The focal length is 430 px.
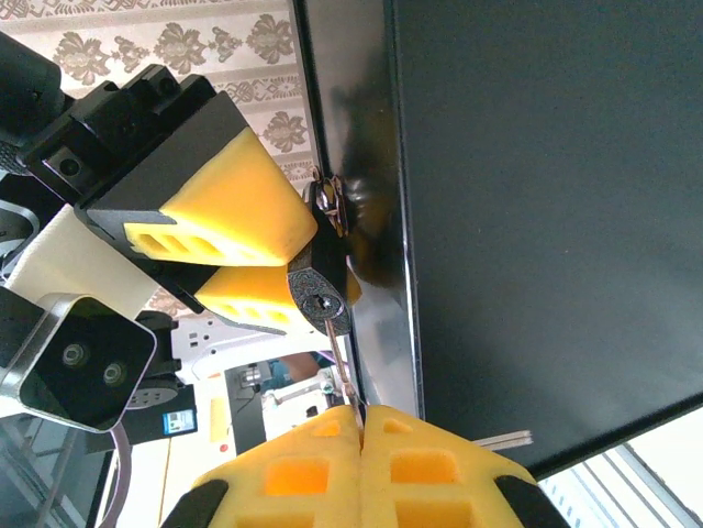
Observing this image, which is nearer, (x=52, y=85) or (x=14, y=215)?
(x=52, y=85)

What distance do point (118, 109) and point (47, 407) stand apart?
10.4cm

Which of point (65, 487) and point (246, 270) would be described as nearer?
point (246, 270)

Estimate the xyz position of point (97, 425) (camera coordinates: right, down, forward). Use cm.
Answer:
(-9.5, 5.9, 15.6)

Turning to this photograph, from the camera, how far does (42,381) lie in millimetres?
142

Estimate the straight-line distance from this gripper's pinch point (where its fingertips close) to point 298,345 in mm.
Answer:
404

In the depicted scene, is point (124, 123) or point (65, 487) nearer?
point (124, 123)

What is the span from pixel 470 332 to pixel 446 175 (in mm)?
50

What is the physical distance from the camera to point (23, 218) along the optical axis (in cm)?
22.2

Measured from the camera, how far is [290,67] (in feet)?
2.22

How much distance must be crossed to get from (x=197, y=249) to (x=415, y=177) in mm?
70

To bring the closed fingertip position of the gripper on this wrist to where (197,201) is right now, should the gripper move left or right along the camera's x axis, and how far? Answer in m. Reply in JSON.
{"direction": "left", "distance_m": 0.043}

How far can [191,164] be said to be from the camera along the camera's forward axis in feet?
0.40

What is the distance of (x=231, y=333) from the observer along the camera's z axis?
0.47 metres

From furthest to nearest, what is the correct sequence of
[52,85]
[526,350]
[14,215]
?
[14,215] > [52,85] > [526,350]

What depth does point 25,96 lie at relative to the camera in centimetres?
18.4

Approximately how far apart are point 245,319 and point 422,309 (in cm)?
8.2

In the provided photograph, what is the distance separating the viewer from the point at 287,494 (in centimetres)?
6.5

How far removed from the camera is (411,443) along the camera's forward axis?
7.3 cm

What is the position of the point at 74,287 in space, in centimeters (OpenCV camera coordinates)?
(-10.6, 0.9, 16.0)

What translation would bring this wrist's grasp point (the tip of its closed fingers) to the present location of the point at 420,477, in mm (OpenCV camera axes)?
(10, 1, -20)

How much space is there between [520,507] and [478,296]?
0.06 meters

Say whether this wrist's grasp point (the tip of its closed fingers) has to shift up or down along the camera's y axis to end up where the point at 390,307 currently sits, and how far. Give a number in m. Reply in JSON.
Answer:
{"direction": "up", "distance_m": 0.023}

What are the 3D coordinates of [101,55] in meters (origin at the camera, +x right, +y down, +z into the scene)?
(-0.360, -0.295, 0.603)

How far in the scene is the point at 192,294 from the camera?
165 millimetres

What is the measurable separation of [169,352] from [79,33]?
469 mm

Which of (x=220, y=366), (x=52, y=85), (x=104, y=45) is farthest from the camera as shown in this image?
(x=104, y=45)
